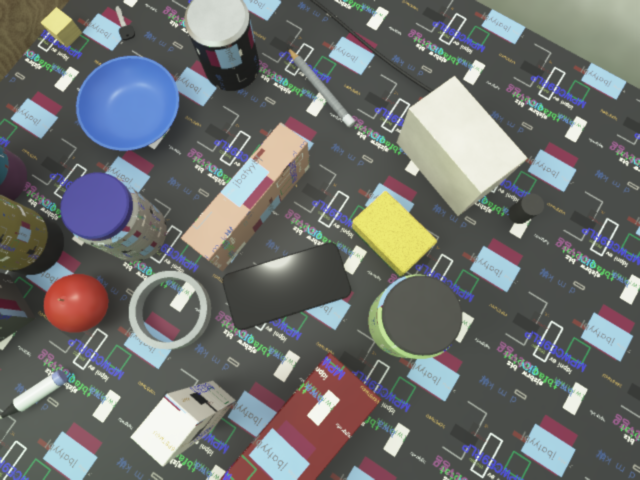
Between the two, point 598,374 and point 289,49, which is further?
point 289,49

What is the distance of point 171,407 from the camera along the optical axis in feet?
1.373

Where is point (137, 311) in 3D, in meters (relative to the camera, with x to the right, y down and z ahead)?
(-0.215, 0.084, 0.600)

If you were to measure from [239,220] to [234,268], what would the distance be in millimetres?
93

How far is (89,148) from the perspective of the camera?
0.662m

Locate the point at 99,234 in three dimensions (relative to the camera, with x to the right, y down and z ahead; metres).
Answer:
(-0.221, -0.005, 0.509)

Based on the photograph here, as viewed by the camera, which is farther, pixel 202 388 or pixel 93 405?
pixel 93 405

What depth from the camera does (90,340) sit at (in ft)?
2.003

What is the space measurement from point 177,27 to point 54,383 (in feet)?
1.586

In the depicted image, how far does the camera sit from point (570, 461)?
0.580 m

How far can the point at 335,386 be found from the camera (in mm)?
528

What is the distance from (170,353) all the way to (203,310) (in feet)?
0.227

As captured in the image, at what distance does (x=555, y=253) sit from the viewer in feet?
2.069

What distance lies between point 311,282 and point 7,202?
0.340m

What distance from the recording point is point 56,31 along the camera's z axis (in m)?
0.666

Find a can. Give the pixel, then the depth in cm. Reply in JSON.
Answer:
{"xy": [223, 42], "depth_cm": 57.3}

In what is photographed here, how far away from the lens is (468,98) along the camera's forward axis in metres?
0.569

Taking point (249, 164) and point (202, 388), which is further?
point (249, 164)
